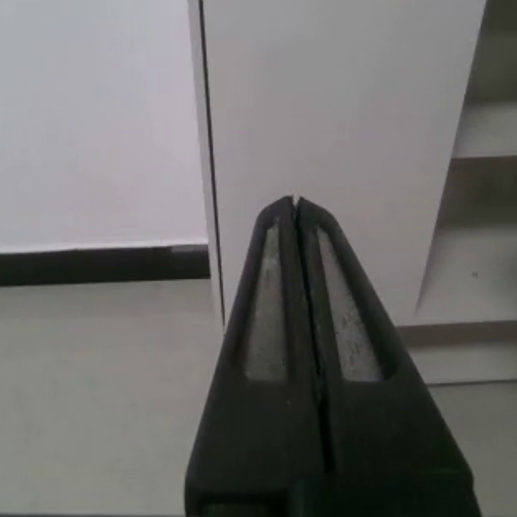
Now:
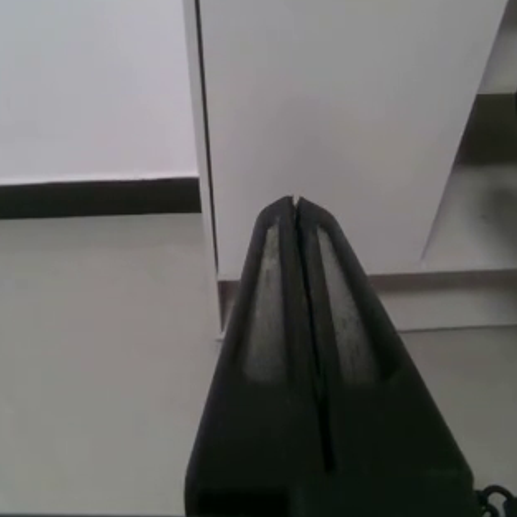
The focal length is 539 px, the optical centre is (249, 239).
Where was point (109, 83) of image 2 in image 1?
[128, 158]
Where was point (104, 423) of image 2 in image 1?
[116, 477]
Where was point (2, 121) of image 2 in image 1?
[29, 193]
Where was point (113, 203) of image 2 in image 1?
[127, 270]
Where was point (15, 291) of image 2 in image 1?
[33, 352]
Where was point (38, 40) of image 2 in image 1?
[66, 121]
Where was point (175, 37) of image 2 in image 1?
[188, 117]
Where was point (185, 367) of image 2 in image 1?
[195, 422]
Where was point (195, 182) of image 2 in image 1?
[204, 248]
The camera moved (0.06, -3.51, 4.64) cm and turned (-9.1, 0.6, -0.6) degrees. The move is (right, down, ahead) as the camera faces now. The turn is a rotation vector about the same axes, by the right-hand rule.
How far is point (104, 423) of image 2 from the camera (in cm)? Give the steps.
In image 1: (116, 477)
Lens distortion: small
Without the rotation = (116, 477) rotated by (9.1, -0.6, 0.6) degrees = (115, 380)
Shift in y = 380 − 423 = -43 px
Pixels from centre = 380 − 239 = 141 px
Depth = (focal length × move down − pixels from centre × move ahead) ÷ shift = (539 × (-3.51) − 141 × 4.64) ÷ (-43) = (-1891.89 − 654.24) ÷ (-43) = -2546.13 ÷ (-43) = 59.2 cm
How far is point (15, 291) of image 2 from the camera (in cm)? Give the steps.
In image 1: (33, 352)
Lens distortion: small
Without the rotation = (33, 352) rotated by (9.1, -0.6, 0.6) degrees = (30, 263)
Shift in y = 263 − 291 = -28 px
Pixels from centre = 263 − 239 = 24 px
Depth = (focal length × move down − pixels from centre × move ahead) ÷ shift = (539 × (-3.51) − 24 × 4.64) ÷ (-28) = (-1891.89 − 111.36) ÷ (-28) = -2003.25 ÷ (-28) = 71.5 cm
